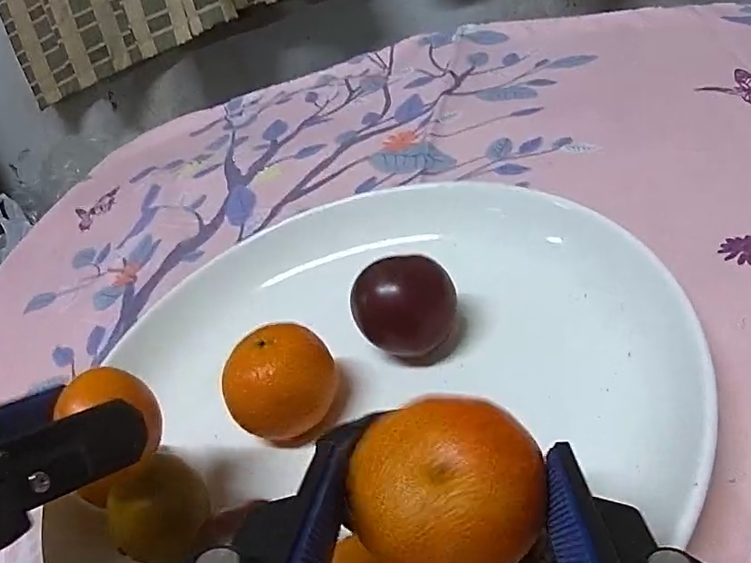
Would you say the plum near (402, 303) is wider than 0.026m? yes
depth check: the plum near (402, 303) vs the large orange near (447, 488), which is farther the plum
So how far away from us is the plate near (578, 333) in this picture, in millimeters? 210mm
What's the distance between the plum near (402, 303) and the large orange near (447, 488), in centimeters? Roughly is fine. 11cm
